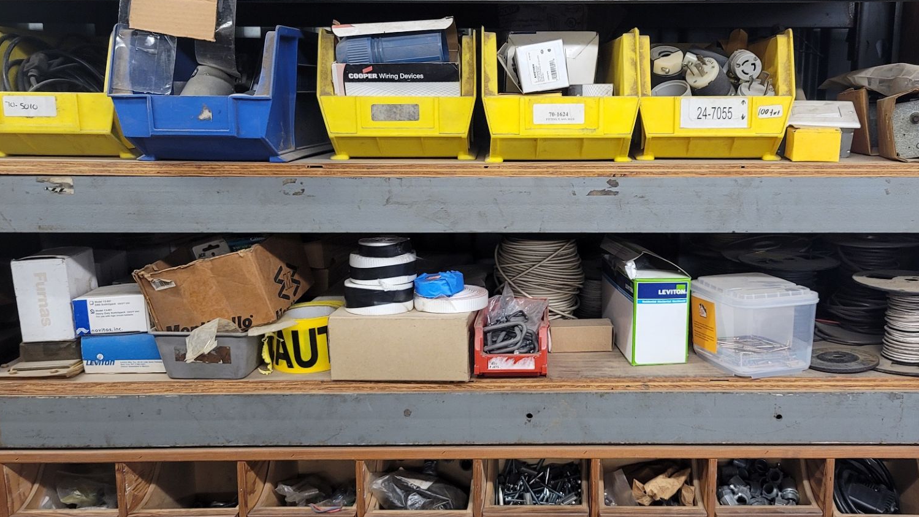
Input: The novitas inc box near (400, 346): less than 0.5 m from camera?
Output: no
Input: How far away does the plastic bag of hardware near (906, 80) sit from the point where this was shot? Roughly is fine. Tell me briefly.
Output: That's 1.09 m.
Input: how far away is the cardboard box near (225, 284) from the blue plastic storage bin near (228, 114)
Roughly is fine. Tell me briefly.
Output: Approximately 0.24 m.
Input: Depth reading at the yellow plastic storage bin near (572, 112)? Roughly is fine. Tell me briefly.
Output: Close to 1.00 m.
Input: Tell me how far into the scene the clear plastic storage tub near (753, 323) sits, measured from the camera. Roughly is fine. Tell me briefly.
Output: Close to 1.11 m.
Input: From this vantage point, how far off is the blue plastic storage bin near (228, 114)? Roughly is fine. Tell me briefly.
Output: Its depth is about 0.97 m.
